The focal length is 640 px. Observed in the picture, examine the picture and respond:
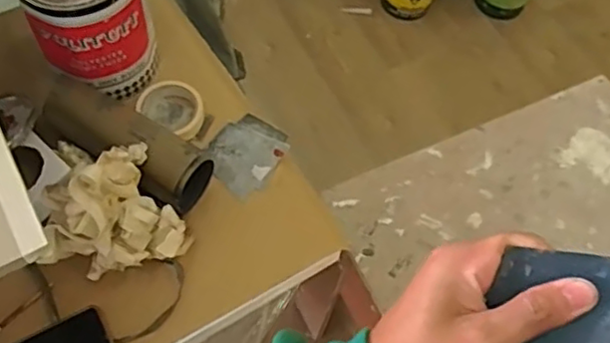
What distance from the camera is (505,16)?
82.34 inches

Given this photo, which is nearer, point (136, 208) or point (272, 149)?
point (136, 208)

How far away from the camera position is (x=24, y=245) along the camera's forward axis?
58.5 centimetres

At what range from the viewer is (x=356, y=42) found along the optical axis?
6.711ft

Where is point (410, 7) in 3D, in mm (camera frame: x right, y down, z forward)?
(324, -512, 2028)

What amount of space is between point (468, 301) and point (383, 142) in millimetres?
1516

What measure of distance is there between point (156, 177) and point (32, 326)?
0.798ft

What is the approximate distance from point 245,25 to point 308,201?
1.236 metres

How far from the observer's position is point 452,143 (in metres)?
1.138

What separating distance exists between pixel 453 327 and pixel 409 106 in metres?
1.622

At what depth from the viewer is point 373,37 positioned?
2.055m

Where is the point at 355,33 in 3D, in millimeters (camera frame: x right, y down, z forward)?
(156, -439, 2059)

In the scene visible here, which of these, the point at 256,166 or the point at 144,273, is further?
the point at 256,166

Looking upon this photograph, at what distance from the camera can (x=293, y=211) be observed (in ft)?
2.951

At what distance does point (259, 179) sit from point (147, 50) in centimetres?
25.1

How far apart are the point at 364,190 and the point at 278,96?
2.925 ft

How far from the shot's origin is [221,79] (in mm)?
1049

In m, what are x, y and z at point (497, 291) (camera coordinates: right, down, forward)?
(0.103, 0.065, 0.349)

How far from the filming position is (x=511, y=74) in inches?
76.49

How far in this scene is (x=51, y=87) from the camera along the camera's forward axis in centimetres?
89.0
